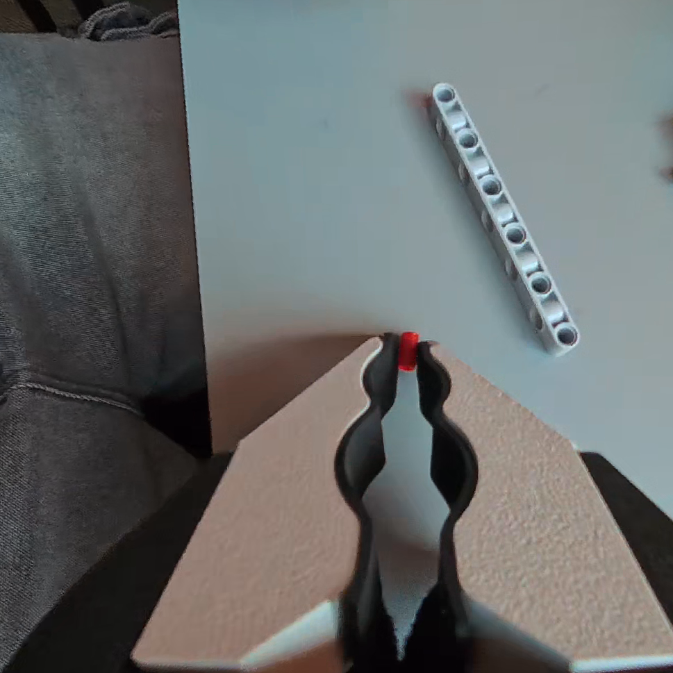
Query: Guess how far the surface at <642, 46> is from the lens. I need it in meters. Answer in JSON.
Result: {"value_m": 0.186}
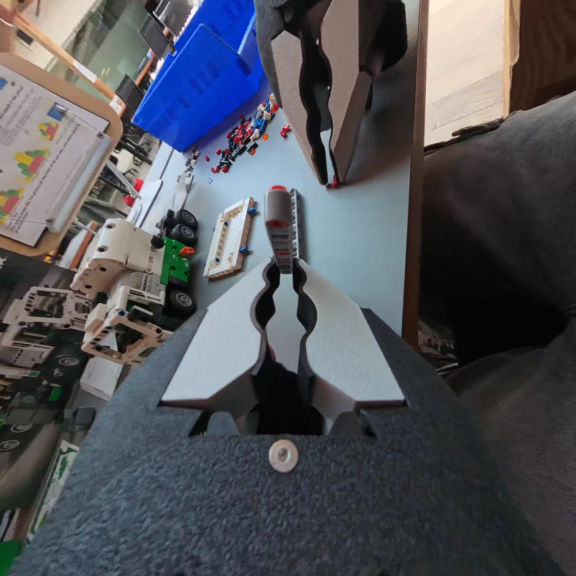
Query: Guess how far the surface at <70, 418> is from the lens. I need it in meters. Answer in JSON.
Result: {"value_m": 0.348}
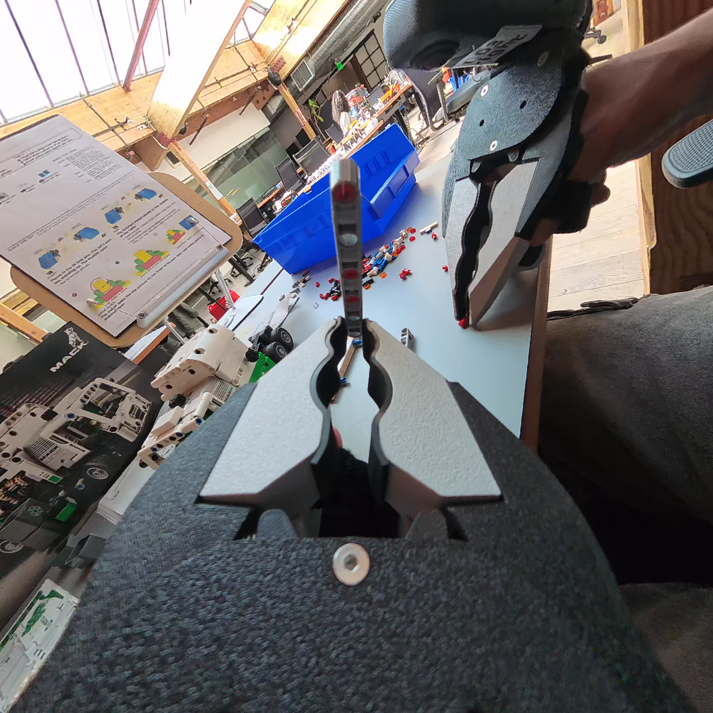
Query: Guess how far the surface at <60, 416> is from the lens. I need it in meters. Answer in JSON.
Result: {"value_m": 0.401}
